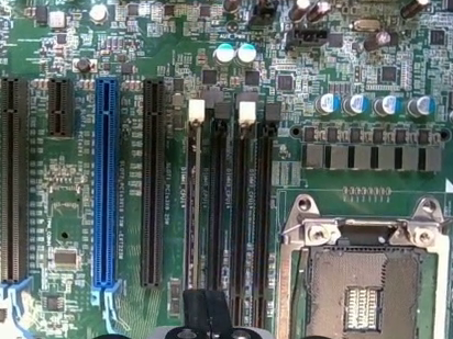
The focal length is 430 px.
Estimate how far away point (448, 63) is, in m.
0.190
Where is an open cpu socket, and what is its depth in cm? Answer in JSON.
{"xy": [364, 294], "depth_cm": 19.3}
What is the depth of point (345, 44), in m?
0.190
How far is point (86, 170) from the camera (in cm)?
19.4
